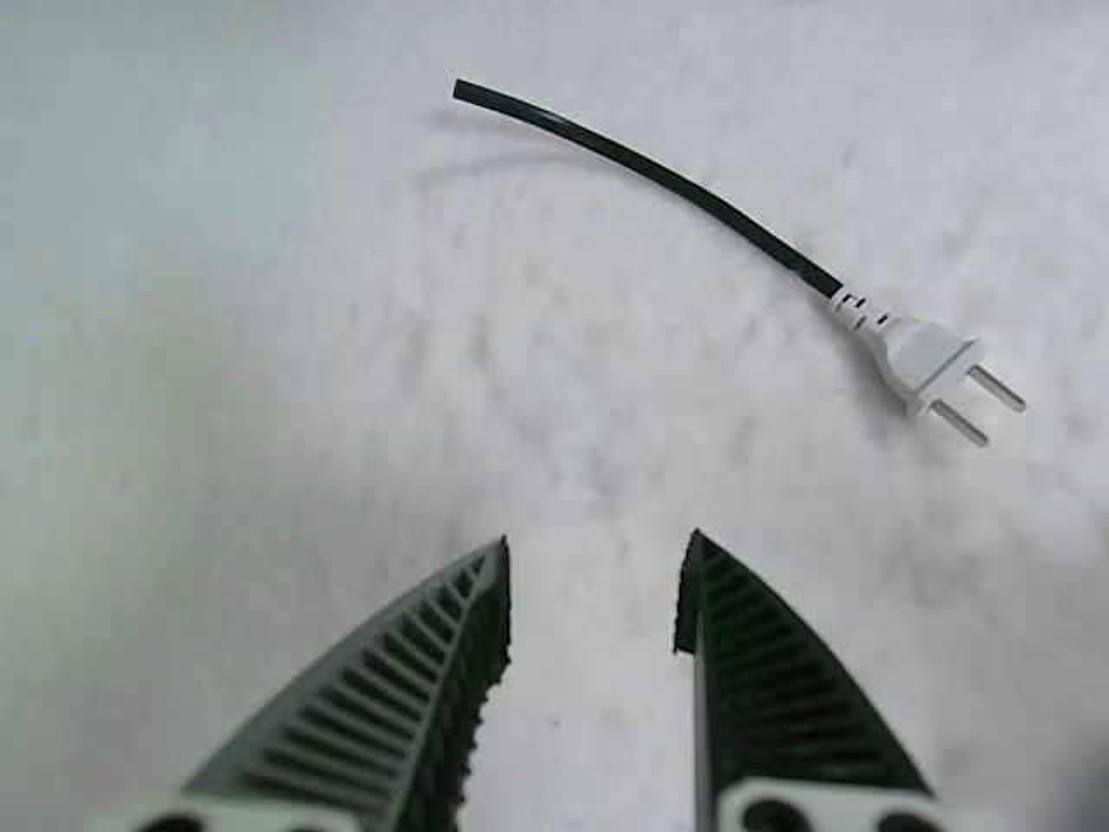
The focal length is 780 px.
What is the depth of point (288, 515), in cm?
21.7
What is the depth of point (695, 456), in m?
0.205
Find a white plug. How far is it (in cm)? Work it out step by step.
Position in the image: (922, 356)
Edges: (906, 404), (939, 324)
Span in pixels = sqrt((939 - 906)**2 + (404 - 324)**2) = 87 px
True span ~ 2.2 cm
Distance from the camera = focal length * true span / span in pixels = 780 * 2.2 / 87 = 19.7 cm
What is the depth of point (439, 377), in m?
0.223
